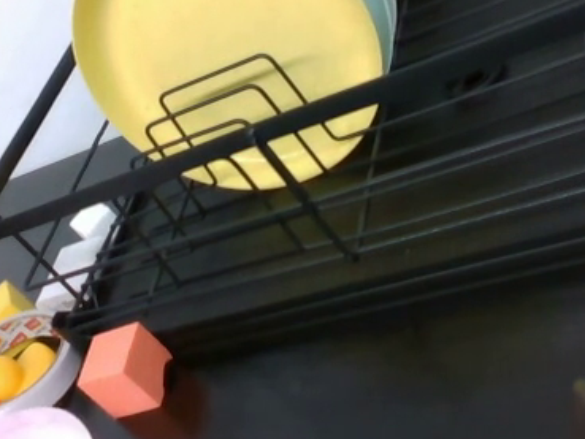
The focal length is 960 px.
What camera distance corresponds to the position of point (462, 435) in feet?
1.346

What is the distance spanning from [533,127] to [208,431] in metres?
0.232

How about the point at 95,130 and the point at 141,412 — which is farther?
the point at 95,130

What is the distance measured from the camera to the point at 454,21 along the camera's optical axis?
2.055 ft

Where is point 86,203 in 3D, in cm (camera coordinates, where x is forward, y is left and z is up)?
(48.7, 10.5, 0.8)

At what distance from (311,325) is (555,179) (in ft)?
0.474

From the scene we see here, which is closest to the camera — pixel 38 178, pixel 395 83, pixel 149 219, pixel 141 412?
pixel 395 83

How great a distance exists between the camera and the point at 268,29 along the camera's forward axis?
0.564 metres

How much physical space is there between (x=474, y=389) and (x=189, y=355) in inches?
7.34

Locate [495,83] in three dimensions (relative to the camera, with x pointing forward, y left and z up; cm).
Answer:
(55.4, -11.6, 7.8)

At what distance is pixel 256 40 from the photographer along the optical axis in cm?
57.0

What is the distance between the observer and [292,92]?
1.920 feet

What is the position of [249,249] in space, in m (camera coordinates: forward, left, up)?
(0.576, 0.026, -0.018)

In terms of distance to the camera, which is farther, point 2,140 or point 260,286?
point 2,140

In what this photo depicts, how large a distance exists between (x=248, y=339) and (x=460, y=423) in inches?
5.98

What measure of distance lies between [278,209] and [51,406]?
18.9cm

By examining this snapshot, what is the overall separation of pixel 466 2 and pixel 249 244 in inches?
8.64

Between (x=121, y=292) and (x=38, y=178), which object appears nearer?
(x=121, y=292)

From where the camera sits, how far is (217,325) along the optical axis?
0.544 metres

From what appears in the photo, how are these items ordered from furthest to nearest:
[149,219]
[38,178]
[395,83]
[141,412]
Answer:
1. [38,178]
2. [149,219]
3. [141,412]
4. [395,83]

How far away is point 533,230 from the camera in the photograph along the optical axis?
0.462 m

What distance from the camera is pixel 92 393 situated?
21.41 inches

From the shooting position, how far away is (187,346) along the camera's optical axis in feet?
1.821
